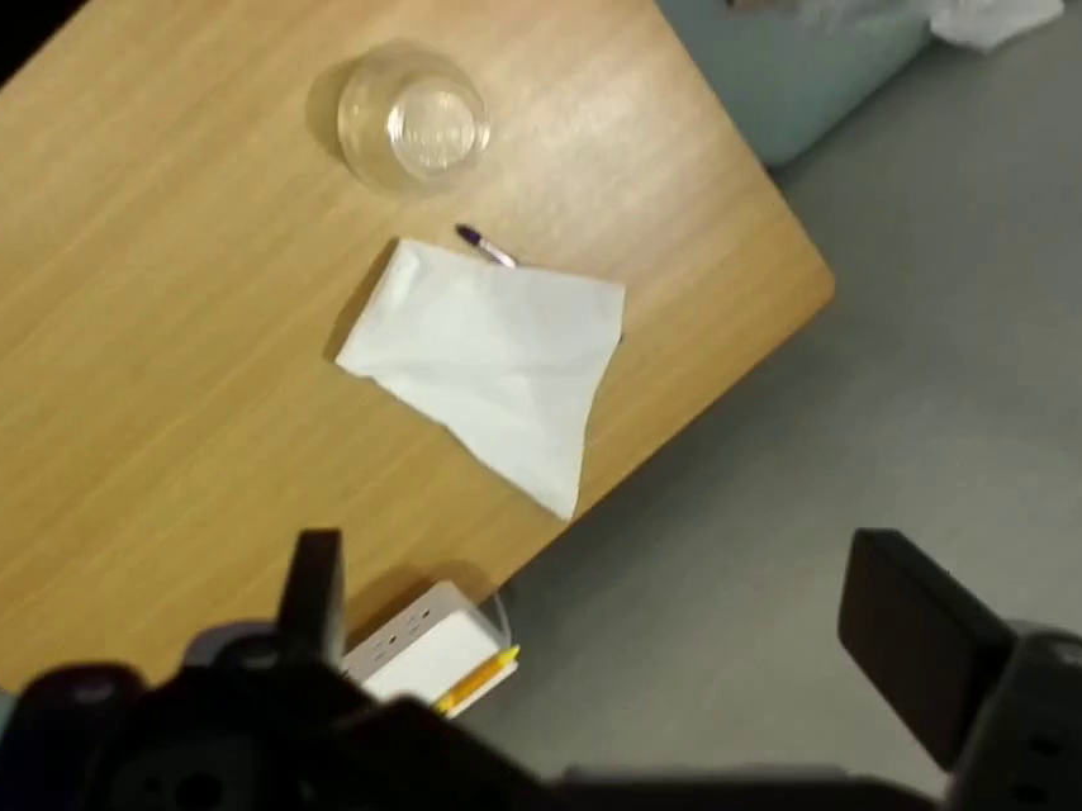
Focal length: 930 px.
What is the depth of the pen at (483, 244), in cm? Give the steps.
True size ≈ 4.9 cm
Opposite edges: (456, 224), (514, 267)
Apparent size = √((514 - 456)² + (267 - 224)²) = 72 px
Distance from the camera = focal length × true size / apparent size = 930 × 4.9 / 72 = 63.3 cm
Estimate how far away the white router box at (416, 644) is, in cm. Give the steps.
True size ≈ 6.1 cm
Opposite edges: (395, 617), (450, 688)
Apparent size = √((450 - 395)² + (688 - 617)²) = 90 px
Distance from the camera = focal length × true size / apparent size = 930 × 6.1 / 90 = 63.0 cm
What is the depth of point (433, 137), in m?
0.526
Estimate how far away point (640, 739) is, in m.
0.650
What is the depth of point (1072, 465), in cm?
57.0
